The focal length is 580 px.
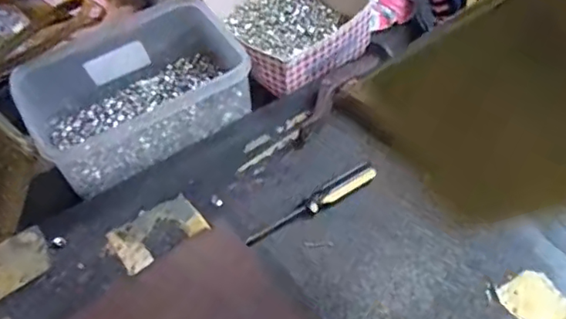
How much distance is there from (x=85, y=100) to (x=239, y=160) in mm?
194

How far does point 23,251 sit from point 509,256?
15.39 inches

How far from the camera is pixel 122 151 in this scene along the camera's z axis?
54.4 centimetres

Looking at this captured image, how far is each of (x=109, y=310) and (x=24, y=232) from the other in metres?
0.15

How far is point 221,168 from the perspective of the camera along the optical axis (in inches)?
20.22

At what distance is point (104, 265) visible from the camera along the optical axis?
1.394 ft

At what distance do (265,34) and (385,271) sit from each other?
0.30 m

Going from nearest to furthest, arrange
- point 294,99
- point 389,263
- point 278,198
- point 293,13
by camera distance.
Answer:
point 389,263, point 278,198, point 294,99, point 293,13

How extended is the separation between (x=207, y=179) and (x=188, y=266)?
112 mm

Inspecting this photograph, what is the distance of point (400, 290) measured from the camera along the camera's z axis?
0.44m

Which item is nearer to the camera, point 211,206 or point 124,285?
point 124,285

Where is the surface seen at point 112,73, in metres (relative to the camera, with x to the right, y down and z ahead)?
(-0.171, -0.086, 0.591)

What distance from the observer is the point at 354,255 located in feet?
1.50

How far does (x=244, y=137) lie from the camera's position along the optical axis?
538 mm

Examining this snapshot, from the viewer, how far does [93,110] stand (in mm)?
589

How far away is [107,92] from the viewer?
1.966ft

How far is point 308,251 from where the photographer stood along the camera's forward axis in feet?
1.51

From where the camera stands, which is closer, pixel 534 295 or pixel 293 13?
pixel 534 295

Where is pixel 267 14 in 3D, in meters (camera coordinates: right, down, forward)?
(-0.016, -0.160, 0.642)

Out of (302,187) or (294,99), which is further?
(294,99)

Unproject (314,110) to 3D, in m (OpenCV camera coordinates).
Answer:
(0.029, -0.044, 0.531)

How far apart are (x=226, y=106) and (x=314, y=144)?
0.11 meters

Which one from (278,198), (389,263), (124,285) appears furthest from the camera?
(278,198)
